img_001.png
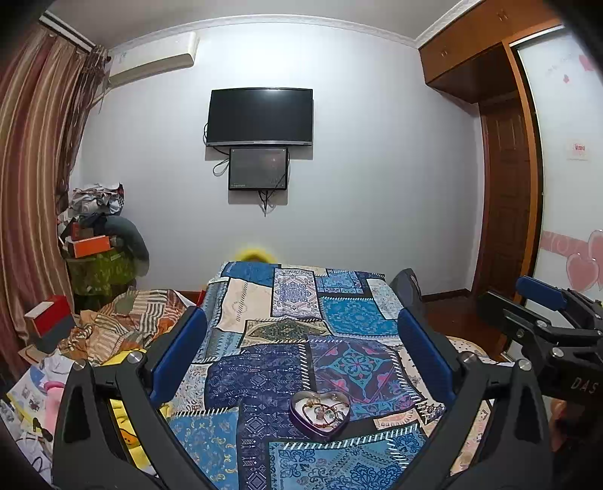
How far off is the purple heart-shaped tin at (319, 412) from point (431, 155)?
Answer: 2.03 meters
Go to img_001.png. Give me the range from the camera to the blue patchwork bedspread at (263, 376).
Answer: 0.39 meters
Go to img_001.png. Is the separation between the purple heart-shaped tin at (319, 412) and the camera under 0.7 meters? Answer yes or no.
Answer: Yes
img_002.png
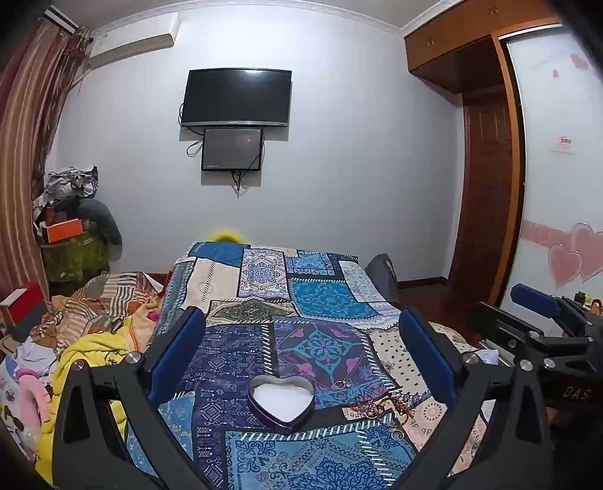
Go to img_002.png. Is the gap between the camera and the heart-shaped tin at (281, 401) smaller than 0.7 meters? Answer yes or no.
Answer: Yes
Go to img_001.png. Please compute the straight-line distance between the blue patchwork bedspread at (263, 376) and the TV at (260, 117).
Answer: 1.53 meters
